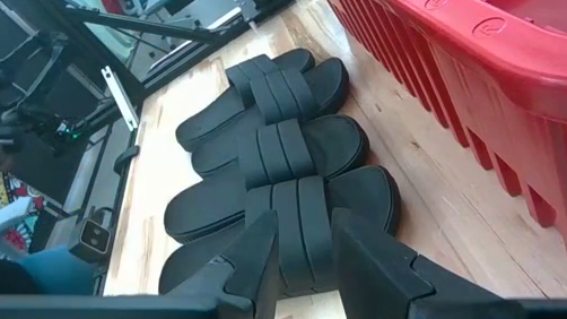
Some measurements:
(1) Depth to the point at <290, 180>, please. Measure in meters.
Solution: 0.348 meters.
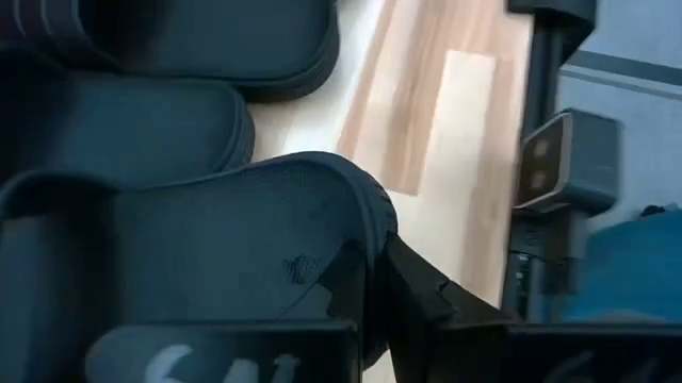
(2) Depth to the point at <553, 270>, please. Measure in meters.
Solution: 0.183 meters.
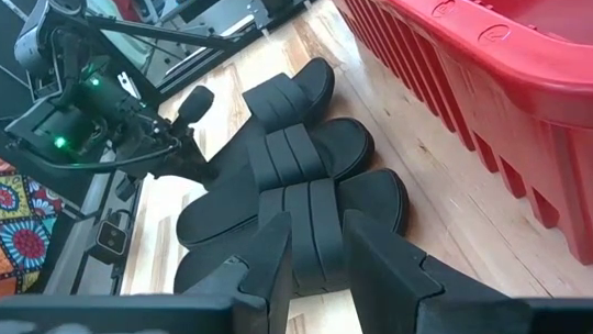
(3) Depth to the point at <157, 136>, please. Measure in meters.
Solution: 0.407 meters.
